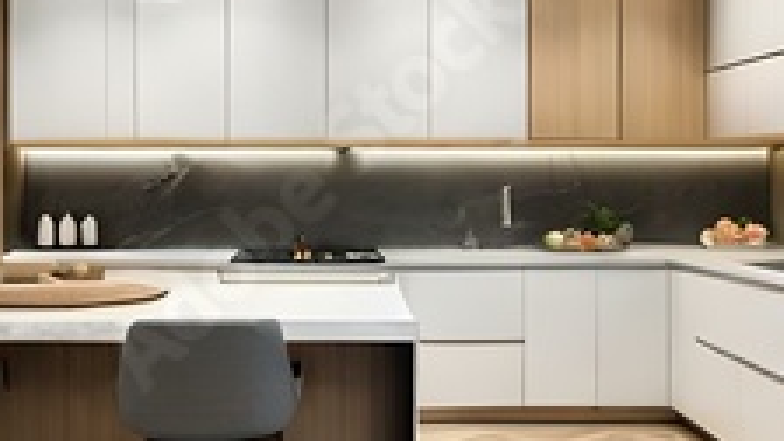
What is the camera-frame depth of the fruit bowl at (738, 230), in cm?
566.4
